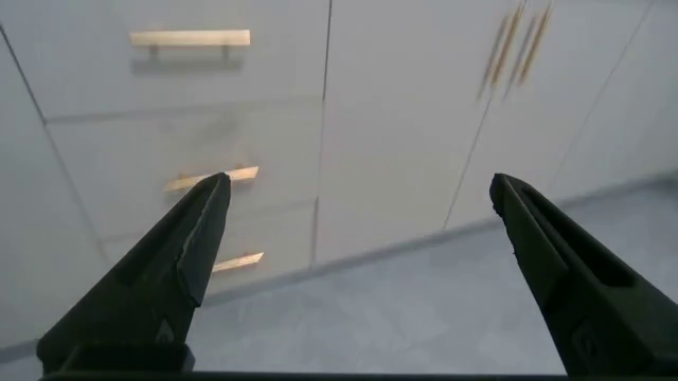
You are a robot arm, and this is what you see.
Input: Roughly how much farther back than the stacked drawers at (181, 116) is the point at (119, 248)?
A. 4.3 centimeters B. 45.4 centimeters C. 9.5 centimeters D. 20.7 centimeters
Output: C.
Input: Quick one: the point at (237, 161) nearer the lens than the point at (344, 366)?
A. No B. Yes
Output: B.
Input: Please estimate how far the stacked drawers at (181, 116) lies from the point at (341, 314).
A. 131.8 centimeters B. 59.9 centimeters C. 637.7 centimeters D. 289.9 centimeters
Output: B.
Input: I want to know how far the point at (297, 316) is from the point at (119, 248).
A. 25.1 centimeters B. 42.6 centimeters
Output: B.
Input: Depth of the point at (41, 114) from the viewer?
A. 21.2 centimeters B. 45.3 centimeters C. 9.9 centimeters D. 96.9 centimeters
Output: B.
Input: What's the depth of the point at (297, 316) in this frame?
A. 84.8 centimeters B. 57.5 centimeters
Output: A.
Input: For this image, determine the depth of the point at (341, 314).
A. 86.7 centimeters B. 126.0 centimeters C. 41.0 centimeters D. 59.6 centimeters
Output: A.
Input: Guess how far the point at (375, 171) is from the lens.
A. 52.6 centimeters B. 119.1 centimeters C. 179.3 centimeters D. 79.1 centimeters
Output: D.
